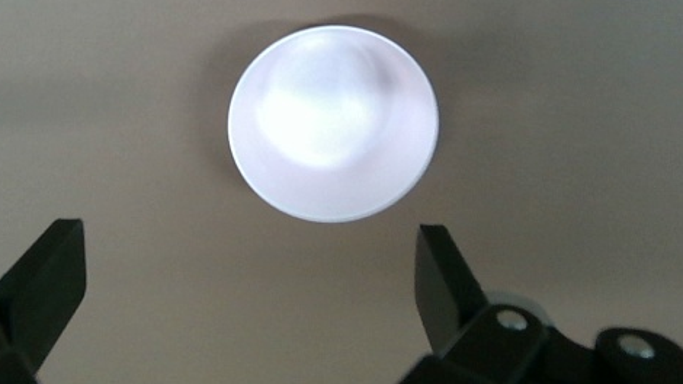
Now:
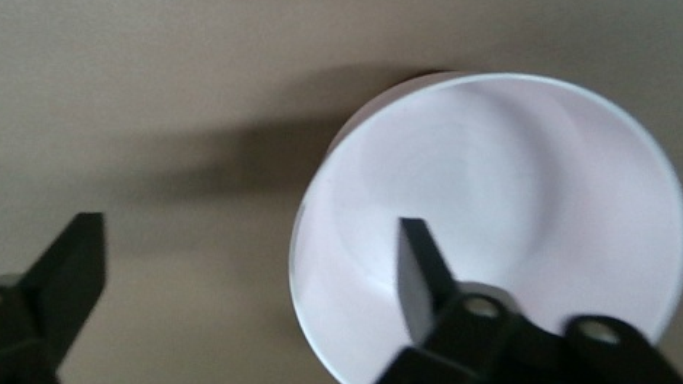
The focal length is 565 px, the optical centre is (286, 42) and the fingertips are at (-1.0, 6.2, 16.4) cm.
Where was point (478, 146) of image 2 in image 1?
[346, 72]
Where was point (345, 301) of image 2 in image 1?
[256, 141]
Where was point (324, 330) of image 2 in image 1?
[244, 158]
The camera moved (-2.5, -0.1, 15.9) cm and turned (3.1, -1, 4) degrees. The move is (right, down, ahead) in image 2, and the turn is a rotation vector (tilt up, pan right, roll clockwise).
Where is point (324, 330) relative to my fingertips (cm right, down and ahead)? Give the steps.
Same point in image 1: (244, 158)
Lens distortion: small
Without the rotation = (244, 158) rotated by (-3.1, 1, -4) degrees = (263, 192)
Disparity in y = 192 − 330 = -138 px
Pixels from centre = 192 − 42 = 150 px
Depth = (focal length × move down − pixels from centre × move ahead) ÷ disparity = (565 × (-0.1) − 150 × 15.9) ÷ (-138) = (-56.5 − 2385) ÷ (-138) = -2441.5 ÷ (-138) = 17.7 cm
Right of the camera = (x − centre x) × depth ÷ focal length = (324 − 286) × 17.7 ÷ 565 = 1.2 cm
Down from the camera = (y − centre y) × depth ÷ focal length = (330 − 42) × 17.7 ÷ 565 = 9.0 cm
Offset = (right, down, depth) − fingertips = (1.2, 9.0, 17.7) − (-1.0, 6.2, 16.4) = (2.2, 2.8, 1.3) cm
Would closing now pinch that exact spot? no
